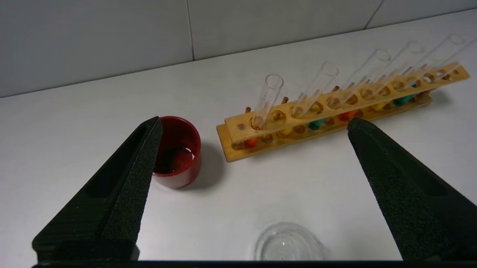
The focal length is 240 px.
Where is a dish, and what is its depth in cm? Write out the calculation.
Position in the image: (287, 247)
Opposite edges: (256, 241), (319, 241)
Size in the image = 319 - 256 = 63 px
Physical size ≈ 9.3 cm
Distance from the camera = focal length * physical size / size in the image = 240 * 9.3 / 63 = 35.4 cm
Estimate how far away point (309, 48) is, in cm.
51.5
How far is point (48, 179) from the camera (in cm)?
36.4
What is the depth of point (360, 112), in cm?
43.2
